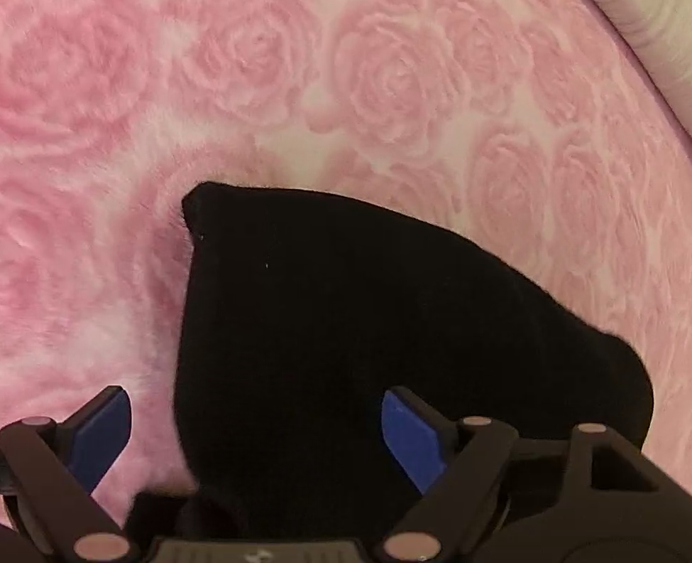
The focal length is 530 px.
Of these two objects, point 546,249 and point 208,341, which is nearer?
point 208,341

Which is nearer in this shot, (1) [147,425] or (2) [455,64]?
(1) [147,425]

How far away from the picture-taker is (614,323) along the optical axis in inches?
21.12

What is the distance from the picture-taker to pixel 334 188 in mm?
344

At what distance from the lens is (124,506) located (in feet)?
0.789

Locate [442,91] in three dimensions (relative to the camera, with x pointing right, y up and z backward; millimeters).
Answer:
(85, 157, -416)

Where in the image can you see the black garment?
[340,333]

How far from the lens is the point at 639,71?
65.9 cm

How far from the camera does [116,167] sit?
0.263 meters

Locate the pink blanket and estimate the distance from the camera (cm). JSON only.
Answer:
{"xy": [20, 63], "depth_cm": 23.4}

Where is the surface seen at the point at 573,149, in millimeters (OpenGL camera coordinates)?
(250, 137, -518)

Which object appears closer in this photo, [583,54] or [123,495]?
[123,495]

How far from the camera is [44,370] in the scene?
0.228 m

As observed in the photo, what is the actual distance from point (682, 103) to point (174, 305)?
0.795 metres

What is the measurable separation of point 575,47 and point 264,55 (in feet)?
1.411

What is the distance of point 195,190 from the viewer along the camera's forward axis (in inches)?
10.42

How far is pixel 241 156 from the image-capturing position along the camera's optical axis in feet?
1.010

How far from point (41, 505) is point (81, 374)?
19.9cm

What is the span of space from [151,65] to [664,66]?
0.717m
